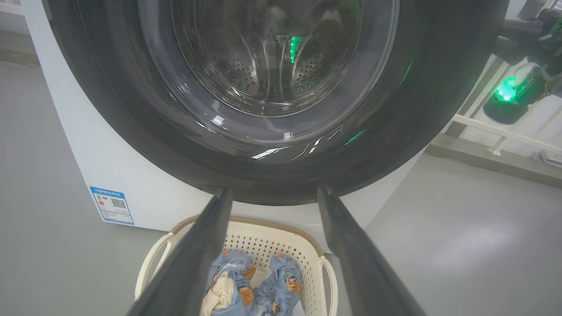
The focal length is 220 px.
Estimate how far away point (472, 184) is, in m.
1.131
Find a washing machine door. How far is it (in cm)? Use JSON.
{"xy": [132, 110], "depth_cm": 28.8}
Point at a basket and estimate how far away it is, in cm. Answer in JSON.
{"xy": [307, 250], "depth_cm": 44.2}
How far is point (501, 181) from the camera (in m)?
1.252
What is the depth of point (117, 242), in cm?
47.6
